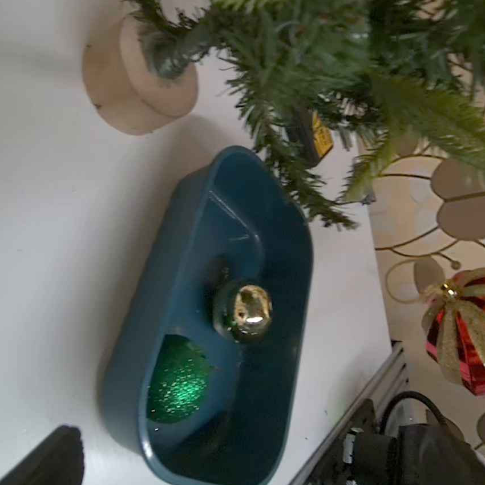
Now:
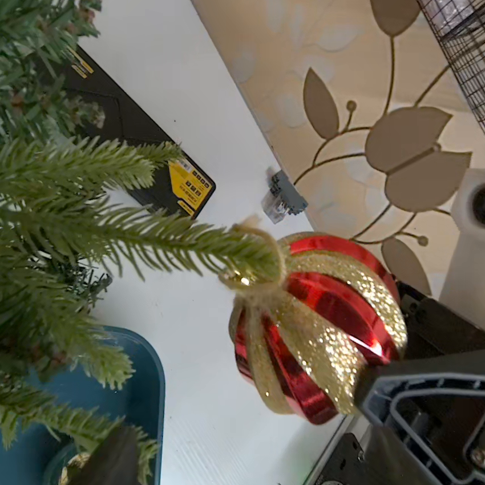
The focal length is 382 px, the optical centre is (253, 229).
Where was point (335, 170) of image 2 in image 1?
[397, 185]
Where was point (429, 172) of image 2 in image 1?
[483, 209]
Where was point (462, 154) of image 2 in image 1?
out of view
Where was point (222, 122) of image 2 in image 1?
hidden
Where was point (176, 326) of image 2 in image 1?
hidden
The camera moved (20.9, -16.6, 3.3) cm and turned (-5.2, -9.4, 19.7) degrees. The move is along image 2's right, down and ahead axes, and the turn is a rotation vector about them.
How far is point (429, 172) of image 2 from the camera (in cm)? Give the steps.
Match in image 1: (483, 209)
Lens distortion: small
Corrected for the turn = (483, 209) rotated by (5.2, 9.4, -19.7) degrees = (553, 70)
Shift in x = 553 − 429 = 124 px
Pixels from centre = 553 − 253 = 300 px
Depth = (focal length × move right − pixels from centre × move ahead) ÷ shift = (382 × 20.9 − 300 × 3.3) ÷ 124 = (7983.8 − 990) ÷ 124 = 6993.8 ÷ 124 = 56.4 cm
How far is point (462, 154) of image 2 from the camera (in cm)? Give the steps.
Match in image 1: out of view, so can't triangulate
Depth ≈ 52.7 cm
